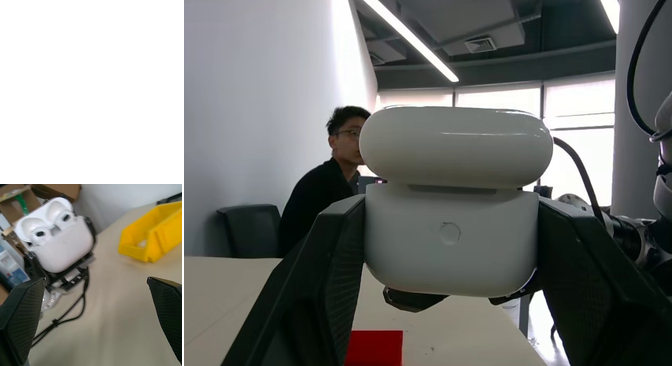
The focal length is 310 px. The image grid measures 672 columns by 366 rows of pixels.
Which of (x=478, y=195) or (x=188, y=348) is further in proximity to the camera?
(x=188, y=348)

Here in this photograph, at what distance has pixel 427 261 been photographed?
86 millimetres

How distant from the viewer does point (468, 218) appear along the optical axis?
0.086 m

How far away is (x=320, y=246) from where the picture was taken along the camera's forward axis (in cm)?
6.7

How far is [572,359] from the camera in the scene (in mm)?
71

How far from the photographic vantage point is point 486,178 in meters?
0.081

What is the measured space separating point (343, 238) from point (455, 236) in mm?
31

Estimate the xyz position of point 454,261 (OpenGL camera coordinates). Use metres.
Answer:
(0.007, -0.022, -0.086)

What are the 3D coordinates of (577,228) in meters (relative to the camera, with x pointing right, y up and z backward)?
(0.034, -0.011, -0.071)

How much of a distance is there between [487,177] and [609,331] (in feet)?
0.140

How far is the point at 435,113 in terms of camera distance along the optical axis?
8.3 centimetres

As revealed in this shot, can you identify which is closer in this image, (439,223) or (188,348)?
(439,223)

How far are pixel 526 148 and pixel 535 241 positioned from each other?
28 millimetres

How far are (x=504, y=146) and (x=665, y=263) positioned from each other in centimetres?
31.2

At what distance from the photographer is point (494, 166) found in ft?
0.260

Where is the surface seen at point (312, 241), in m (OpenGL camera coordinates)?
(-0.026, -0.013, -0.068)

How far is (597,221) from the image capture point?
74 millimetres

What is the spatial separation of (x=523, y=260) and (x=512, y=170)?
25 mm

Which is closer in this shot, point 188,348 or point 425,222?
point 425,222

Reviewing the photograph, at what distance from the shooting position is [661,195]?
29.7cm
